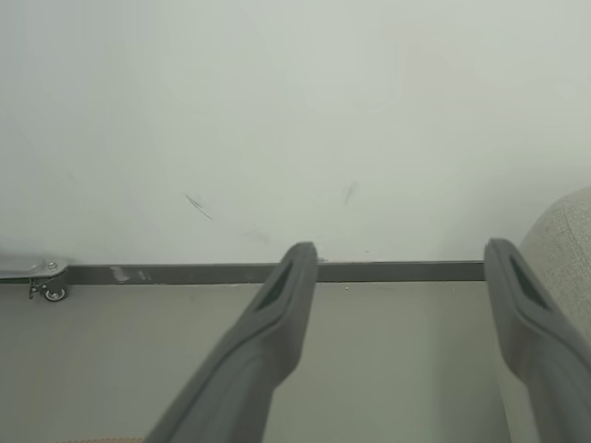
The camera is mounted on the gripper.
The distance between the camera and pixel [572, 131] comes out to 22.2 inches.
The distance between the camera and pixel [1, 224] comes out to 35.1 inches.
The distance between the camera and pixel [28, 195] comes out to 33.1 inches.
The distance between the camera and pixel [304, 44] comes out to 23.1 inches.
The distance between the camera and pixel [172, 114] comes out to 27.2 inches.
